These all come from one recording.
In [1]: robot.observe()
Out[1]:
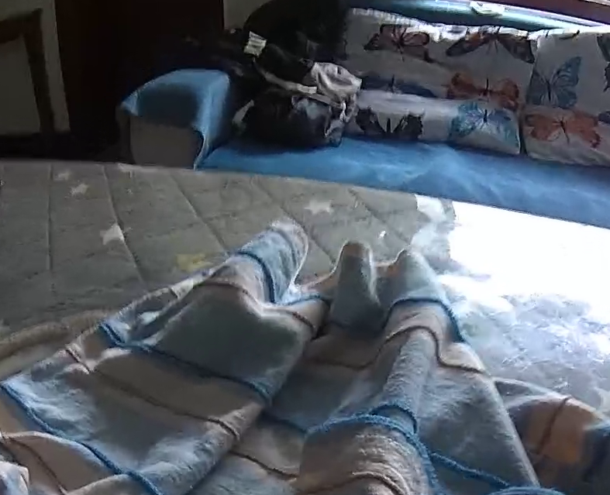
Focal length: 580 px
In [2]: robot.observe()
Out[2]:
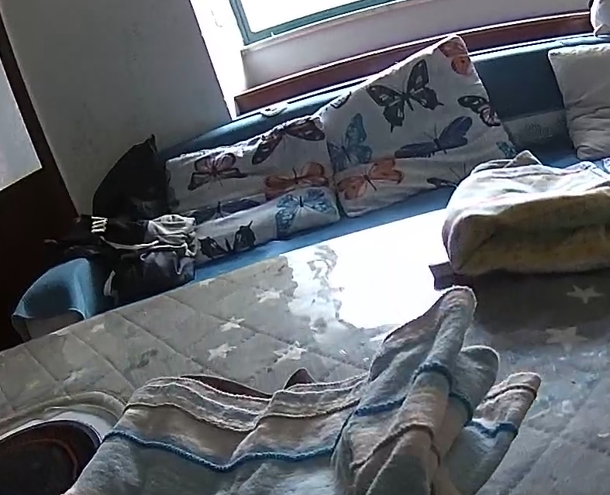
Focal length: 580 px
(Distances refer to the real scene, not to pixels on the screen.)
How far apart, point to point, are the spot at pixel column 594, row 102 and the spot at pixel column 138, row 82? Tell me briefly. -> Just about 181.6 centimeters.
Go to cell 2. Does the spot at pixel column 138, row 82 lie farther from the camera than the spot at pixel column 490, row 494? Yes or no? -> yes
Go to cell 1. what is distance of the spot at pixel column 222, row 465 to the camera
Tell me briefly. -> Roughly 23.1 centimeters from the viewpoint.
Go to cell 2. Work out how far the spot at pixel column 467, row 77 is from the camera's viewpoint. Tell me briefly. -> Looks like 193.9 centimeters.
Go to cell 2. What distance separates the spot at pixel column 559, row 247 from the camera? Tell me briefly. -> Roughly 41.9 centimeters from the viewpoint.
